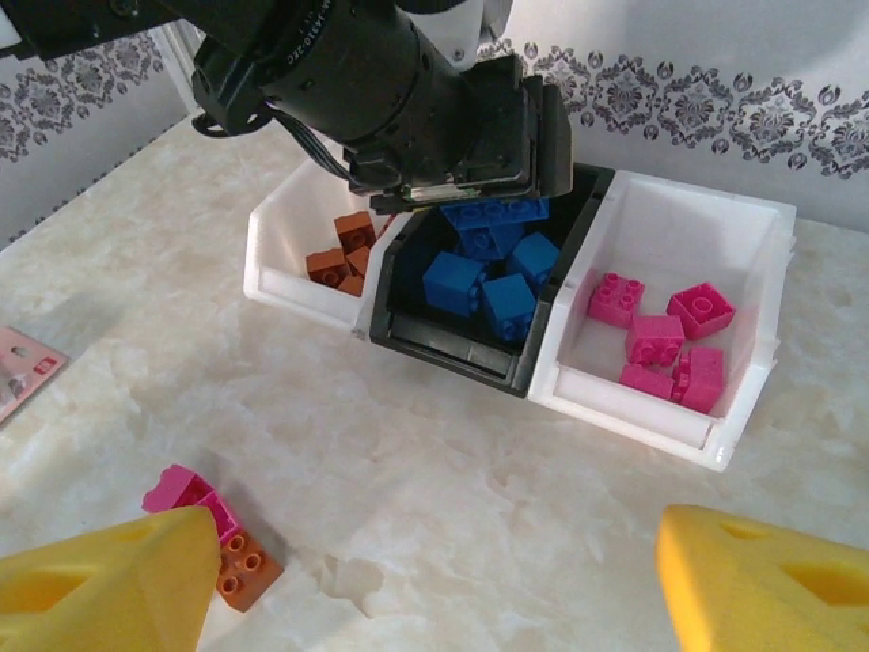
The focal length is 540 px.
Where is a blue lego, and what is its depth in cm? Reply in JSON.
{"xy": [454, 279], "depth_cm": 40.5}
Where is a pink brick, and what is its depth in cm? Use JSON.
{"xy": [614, 304], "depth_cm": 39.1}
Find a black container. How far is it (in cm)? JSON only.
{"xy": [459, 345], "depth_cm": 36.1}
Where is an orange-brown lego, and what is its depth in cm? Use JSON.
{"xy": [249, 571], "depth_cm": 30.3}
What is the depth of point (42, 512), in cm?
36.2
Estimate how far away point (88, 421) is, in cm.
40.5
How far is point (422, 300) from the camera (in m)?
0.421
